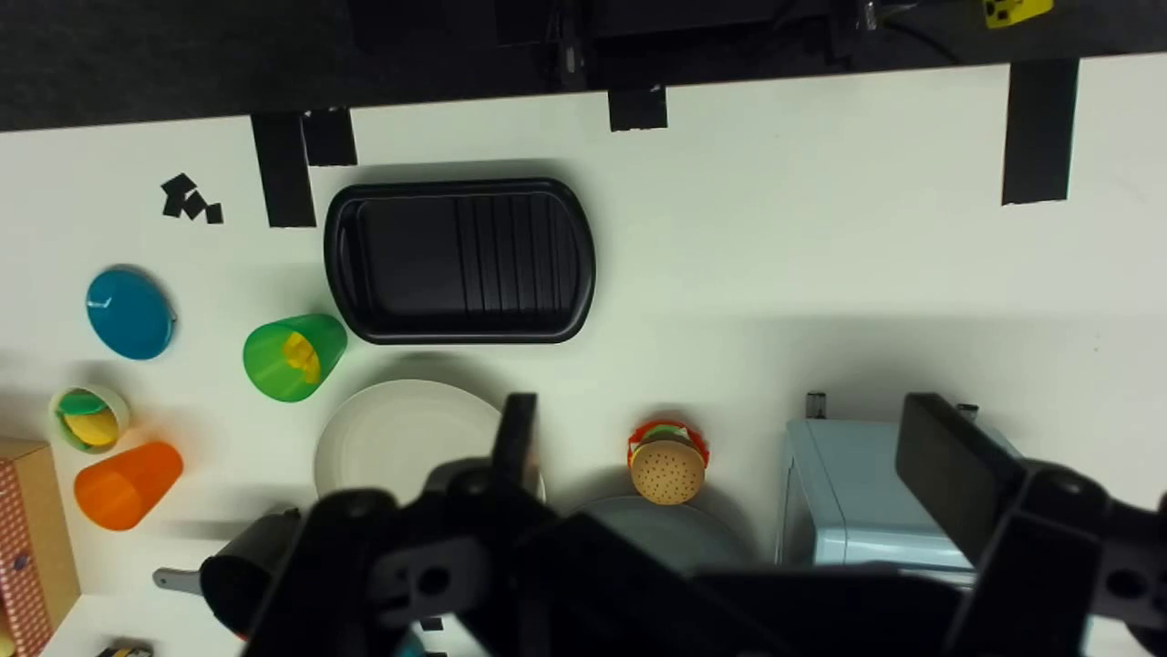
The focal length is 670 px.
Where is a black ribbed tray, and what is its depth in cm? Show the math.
Position in the image: (460, 259)
Edges: (325, 262), (594, 260)
Size in pixels = √((594 − 325)² + (262 − 260)²) = 269 px
Actual size ≈ 25.6 cm
Distance from the camera = focal length × actual size / size in pixels = 670 × 25.6 / 269 = 63.8 cm
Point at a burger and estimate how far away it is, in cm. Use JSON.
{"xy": [669, 470], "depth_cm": 61.9}
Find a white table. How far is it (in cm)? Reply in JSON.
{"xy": [849, 202], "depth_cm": 57.9}
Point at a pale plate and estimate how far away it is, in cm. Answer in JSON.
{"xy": [410, 437], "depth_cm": 70.9}
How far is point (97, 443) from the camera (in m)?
0.708
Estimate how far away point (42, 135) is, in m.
0.663
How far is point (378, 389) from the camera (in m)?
0.664
